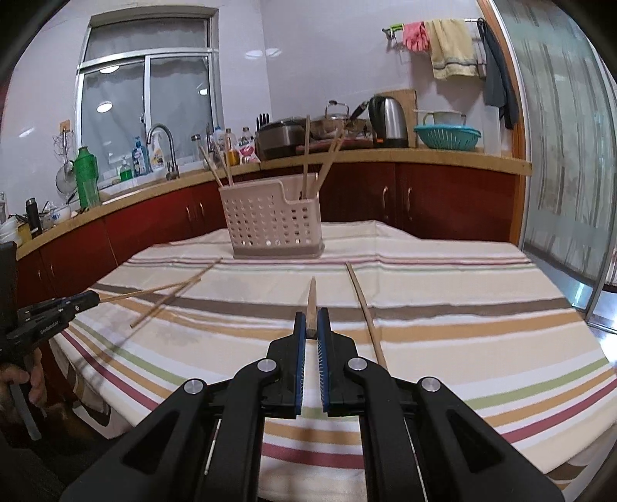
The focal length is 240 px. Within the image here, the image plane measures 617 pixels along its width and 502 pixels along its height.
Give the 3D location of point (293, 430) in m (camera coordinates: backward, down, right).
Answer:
(-0.148, 0.131, -0.013)

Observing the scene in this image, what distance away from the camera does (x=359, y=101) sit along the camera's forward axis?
3.803 ft

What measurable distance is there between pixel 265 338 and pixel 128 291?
353 millimetres

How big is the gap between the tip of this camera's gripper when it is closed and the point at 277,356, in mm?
43

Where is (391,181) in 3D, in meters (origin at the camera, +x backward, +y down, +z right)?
(-0.680, -0.247, 0.255)

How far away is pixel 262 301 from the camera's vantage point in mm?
322

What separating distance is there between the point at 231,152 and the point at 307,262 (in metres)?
1.245

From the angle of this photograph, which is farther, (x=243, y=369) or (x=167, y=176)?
(x=167, y=176)

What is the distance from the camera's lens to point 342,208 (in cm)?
86.4

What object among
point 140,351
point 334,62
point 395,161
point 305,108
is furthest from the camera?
point 305,108

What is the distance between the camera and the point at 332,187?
0.855 metres

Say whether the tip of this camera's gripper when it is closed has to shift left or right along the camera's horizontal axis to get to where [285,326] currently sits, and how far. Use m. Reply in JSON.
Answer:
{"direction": "left", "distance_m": 0.030}

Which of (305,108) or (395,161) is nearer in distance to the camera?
(395,161)

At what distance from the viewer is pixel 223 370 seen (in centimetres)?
21.0

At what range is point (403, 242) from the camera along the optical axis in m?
0.445

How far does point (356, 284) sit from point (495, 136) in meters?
0.879

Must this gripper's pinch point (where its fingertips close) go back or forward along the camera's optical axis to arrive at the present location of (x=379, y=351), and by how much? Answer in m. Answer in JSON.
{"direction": "forward", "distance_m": 0.079}

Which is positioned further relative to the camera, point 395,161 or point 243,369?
point 395,161

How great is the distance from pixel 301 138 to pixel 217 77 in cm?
98.3

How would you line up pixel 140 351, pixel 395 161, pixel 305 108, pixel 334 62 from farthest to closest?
1. pixel 305 108
2. pixel 334 62
3. pixel 395 161
4. pixel 140 351

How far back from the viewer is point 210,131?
4.487ft

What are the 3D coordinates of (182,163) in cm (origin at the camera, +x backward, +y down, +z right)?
(-139.2, -68.1, -89.6)

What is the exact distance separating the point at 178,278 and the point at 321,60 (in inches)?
63.64

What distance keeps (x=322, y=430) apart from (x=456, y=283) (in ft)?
0.894

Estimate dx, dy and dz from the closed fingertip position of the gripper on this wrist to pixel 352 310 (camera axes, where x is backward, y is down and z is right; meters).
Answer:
(-0.152, 0.024, 0.050)

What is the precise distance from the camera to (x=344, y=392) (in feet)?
0.229

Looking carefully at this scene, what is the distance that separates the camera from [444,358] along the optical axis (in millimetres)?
188
